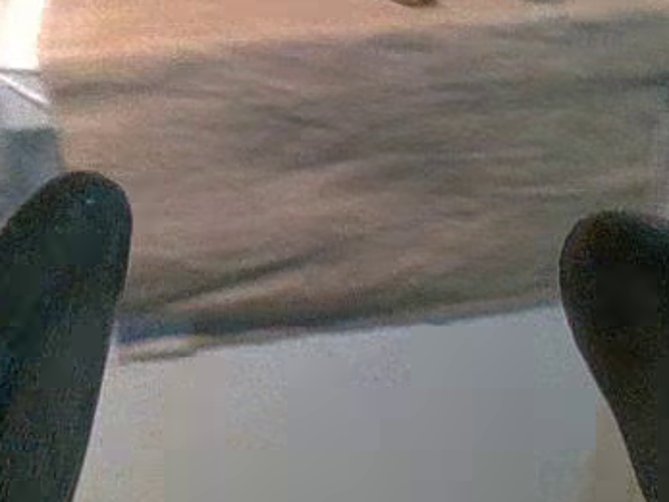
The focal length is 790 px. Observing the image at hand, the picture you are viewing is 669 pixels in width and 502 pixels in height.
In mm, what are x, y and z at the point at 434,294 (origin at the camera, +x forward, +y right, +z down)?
(488, 61, 26)

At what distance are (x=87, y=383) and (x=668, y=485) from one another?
2.47 inches

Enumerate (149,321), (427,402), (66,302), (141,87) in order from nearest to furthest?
(66,302) < (141,87) < (149,321) < (427,402)

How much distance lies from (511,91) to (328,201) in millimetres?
113

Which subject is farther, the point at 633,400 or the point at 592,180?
the point at 592,180

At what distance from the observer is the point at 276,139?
1.300 feet

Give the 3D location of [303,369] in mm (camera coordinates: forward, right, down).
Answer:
(513, -20, 75)

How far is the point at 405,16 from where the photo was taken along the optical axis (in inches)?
15.46

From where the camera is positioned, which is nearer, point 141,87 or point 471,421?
point 141,87

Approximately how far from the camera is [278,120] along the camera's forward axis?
390mm

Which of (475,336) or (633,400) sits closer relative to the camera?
(633,400)

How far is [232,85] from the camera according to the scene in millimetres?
374

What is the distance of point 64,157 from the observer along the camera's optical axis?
1.214 ft

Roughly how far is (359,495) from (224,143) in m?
0.32

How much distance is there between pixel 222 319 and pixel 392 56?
0.603 ft

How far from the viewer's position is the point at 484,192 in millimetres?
448

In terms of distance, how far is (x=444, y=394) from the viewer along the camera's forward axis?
0.55 meters

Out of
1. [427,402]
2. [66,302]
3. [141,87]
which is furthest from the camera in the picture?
[427,402]

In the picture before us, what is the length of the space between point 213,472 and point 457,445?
0.17m

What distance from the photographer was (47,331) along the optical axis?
71 mm

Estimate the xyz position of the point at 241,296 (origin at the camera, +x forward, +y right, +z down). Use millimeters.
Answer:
(451, -53, 26)

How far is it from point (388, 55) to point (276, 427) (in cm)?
27.1

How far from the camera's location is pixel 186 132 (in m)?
0.38
